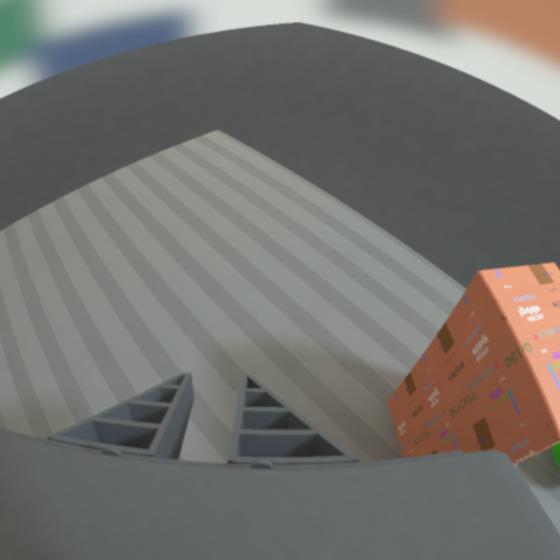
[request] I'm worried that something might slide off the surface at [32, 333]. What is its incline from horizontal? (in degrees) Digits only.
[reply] 0
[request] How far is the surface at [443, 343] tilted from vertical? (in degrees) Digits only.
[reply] 0
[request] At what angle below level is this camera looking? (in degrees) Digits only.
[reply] 49
